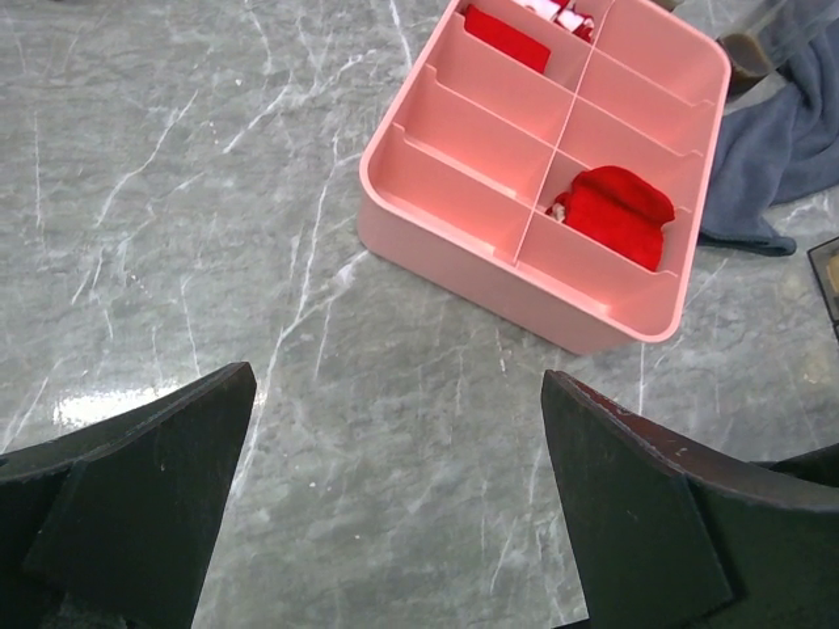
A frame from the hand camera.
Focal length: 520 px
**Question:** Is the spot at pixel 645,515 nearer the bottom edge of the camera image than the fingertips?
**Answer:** yes

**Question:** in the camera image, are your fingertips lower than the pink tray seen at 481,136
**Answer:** yes

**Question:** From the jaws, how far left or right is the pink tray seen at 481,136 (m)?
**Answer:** right: 0.052m

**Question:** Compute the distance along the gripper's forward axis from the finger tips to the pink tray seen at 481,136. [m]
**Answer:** ~0.281m

